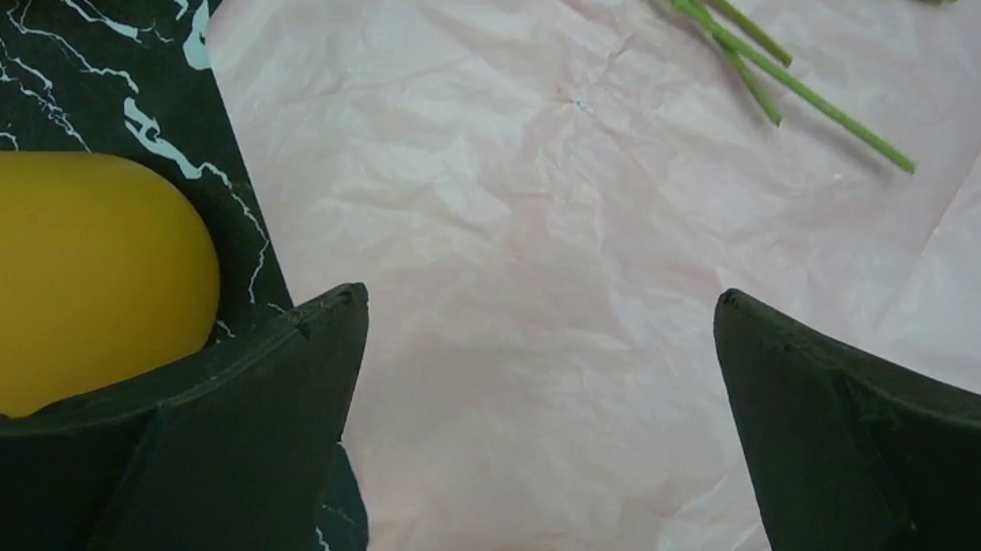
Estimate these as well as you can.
From the viewpoint of the camera, is the yellow vase at (97, 254) to the right or left of the pink paper at (523, 165)?

Left.

with the yellow vase at (97, 254) as reference, is the pink paper at (523, 165) up or down in the image

Up.

Moving the gripper 2.1 cm ahead, are its fingertips carried past the yellow vase at (97, 254)? Write 1 for yes and 0 for no.

0

